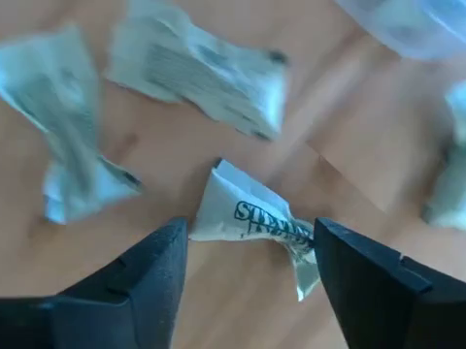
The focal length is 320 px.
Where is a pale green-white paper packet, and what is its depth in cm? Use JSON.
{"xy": [455, 206], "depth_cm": 11.9}
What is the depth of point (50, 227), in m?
0.11
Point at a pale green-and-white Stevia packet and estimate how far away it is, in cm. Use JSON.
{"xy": [173, 62], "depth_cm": 10.7}
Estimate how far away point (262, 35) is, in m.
0.12
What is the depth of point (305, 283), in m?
0.12
